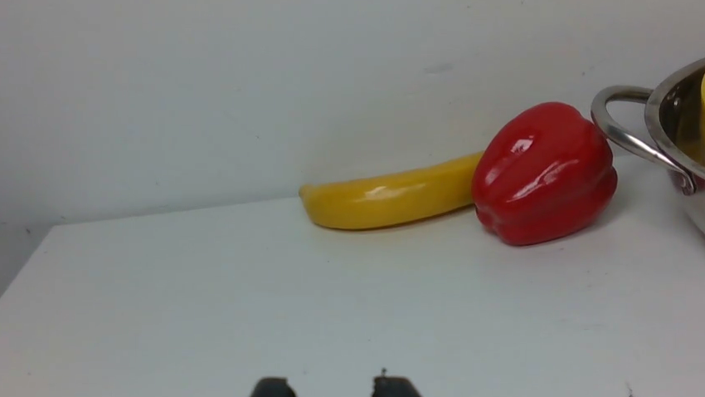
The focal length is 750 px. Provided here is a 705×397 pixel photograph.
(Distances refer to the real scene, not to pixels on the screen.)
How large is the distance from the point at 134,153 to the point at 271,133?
104 mm

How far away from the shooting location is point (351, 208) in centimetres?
51.3

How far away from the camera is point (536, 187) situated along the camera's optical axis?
0.459 m

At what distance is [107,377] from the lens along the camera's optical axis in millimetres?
414

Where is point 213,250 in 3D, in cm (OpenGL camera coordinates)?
(-9.8, -3.7, -52.5)

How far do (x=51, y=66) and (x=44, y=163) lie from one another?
0.079 metres

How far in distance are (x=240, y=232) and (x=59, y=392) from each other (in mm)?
181

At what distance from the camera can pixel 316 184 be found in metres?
0.583

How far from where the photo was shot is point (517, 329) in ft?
1.348

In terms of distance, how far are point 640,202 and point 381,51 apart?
20.3 cm

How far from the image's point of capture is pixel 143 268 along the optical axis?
515 mm

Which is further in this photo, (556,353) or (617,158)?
(617,158)

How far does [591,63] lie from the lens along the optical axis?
1.798 ft

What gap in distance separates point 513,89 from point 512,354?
22.9 cm

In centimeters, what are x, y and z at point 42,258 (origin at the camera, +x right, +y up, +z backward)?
(-22.9, -4.4, -54.5)

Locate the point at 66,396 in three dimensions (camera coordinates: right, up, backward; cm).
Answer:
(-15.8, -10.9, -40.3)

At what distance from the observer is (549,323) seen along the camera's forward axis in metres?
0.412

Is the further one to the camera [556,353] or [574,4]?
[574,4]

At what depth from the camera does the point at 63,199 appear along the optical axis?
22.58 inches

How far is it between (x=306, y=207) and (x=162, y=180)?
11.8 cm
